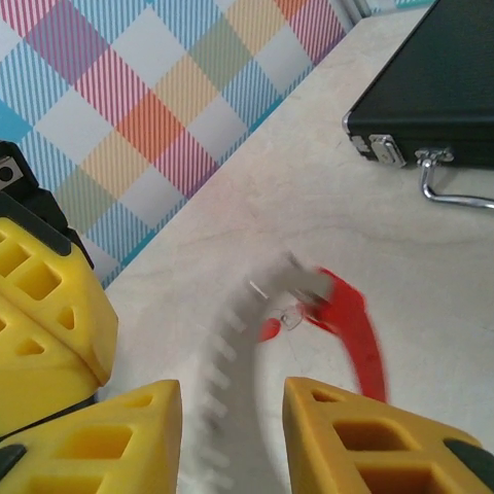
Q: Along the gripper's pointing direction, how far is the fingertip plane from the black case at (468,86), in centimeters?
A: Approx. 28.5 cm.
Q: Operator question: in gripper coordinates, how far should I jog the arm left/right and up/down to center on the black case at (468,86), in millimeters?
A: 196 mm right, 46 mm up.
